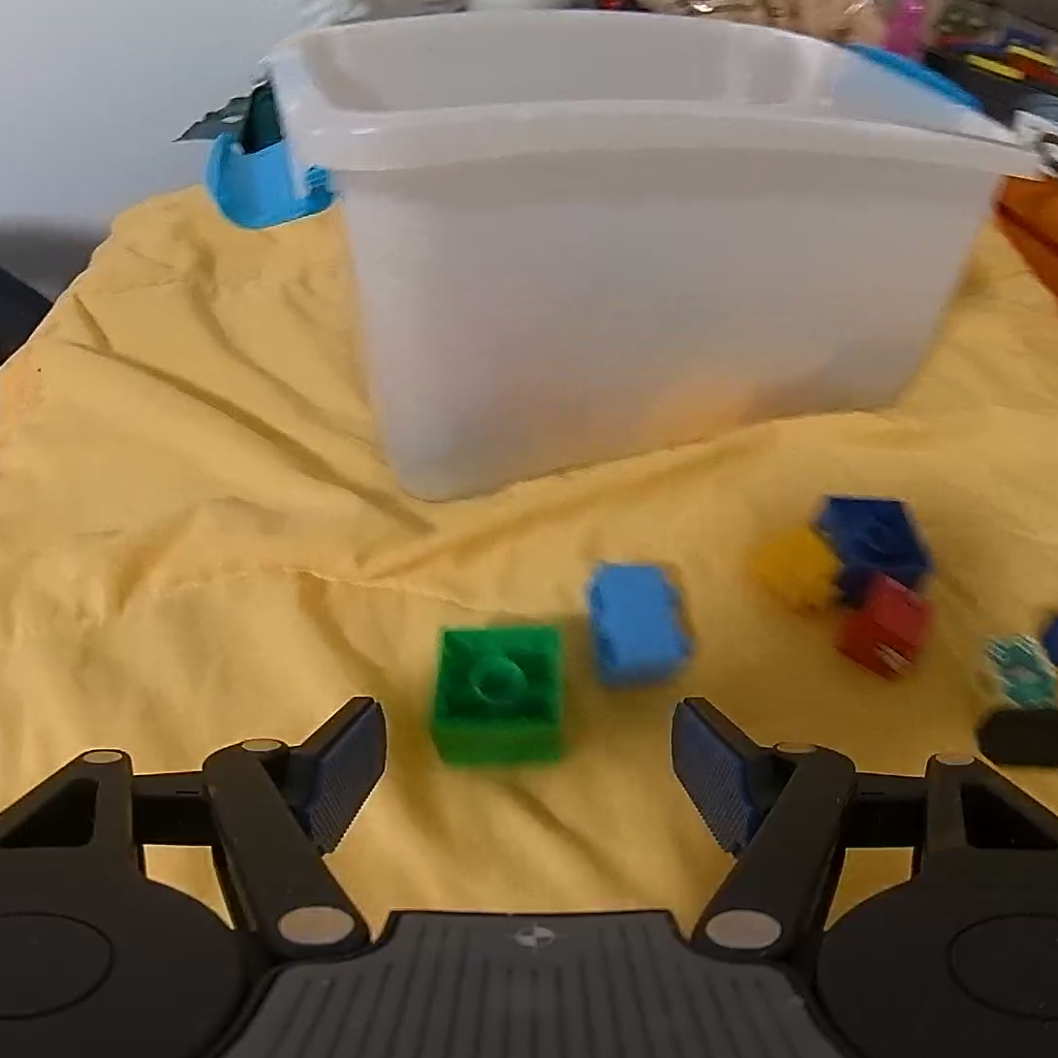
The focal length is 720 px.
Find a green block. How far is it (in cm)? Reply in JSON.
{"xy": [498, 680], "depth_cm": 16.9}
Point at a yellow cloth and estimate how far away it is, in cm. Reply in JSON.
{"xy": [180, 553], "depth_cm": 20.6}
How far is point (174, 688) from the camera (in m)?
0.178
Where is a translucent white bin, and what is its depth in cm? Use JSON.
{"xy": [622, 233], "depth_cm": 17.9}
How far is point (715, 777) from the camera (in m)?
0.109
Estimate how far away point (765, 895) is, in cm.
6.4
